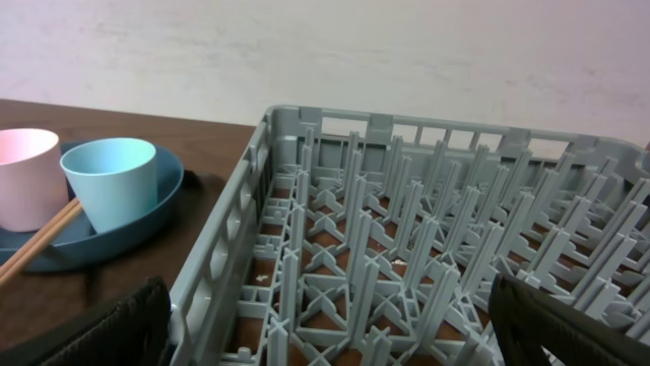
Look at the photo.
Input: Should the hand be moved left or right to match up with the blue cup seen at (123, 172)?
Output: left
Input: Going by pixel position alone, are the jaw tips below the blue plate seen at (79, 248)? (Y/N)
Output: Y
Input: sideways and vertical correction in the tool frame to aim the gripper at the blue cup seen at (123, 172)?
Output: left by 16.9 cm, then down by 3.7 cm
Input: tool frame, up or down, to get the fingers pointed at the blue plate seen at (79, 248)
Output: down
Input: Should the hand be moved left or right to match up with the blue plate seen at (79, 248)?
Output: left
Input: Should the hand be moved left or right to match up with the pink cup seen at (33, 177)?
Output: left
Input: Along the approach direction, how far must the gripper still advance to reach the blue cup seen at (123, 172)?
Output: approx. 18.3 cm
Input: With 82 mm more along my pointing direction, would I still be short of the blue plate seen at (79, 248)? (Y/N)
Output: Y
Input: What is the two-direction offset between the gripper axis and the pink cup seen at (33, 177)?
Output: left by 25.8 cm, then down by 4.6 cm
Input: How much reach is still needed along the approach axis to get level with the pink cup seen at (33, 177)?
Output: approx. 19.1 cm
